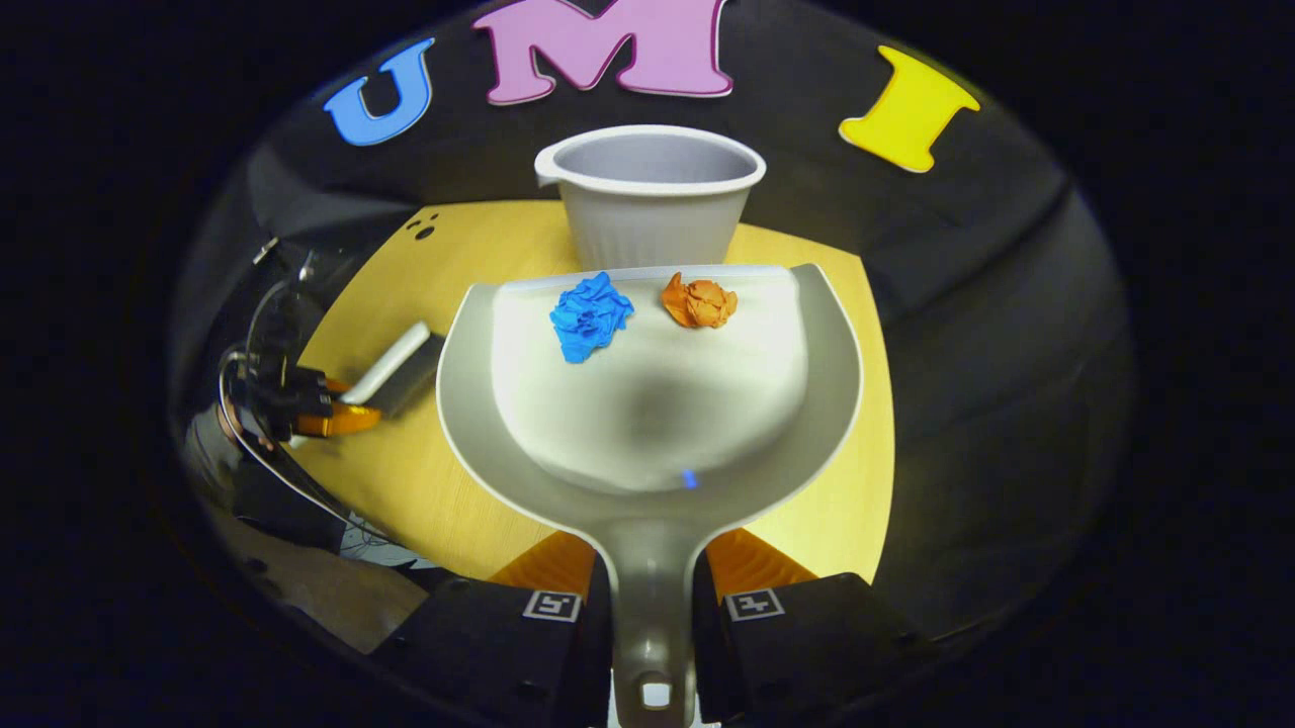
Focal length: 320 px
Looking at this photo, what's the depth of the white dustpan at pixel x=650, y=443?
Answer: Its depth is about 6.5 inches.
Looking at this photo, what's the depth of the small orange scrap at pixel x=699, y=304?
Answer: Its depth is about 7.0 inches.
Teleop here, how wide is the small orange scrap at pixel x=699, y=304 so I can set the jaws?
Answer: roughly 1.7 inches
